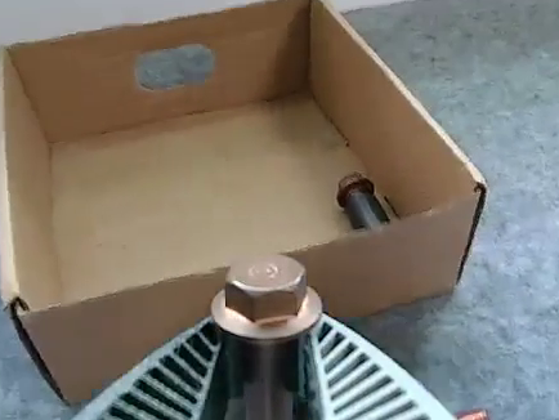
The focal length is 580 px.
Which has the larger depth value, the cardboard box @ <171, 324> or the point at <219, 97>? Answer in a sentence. The point at <219, 97> is further.
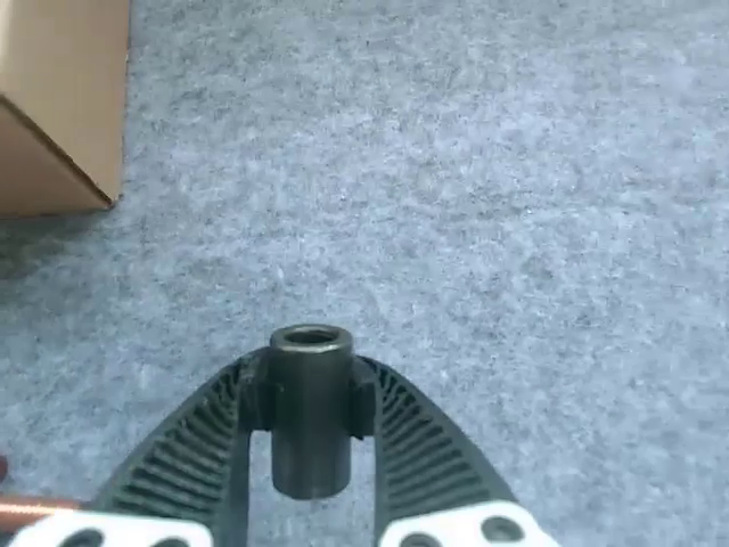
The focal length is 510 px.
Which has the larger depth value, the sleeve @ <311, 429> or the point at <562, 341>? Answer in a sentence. The point at <562, 341> is further.
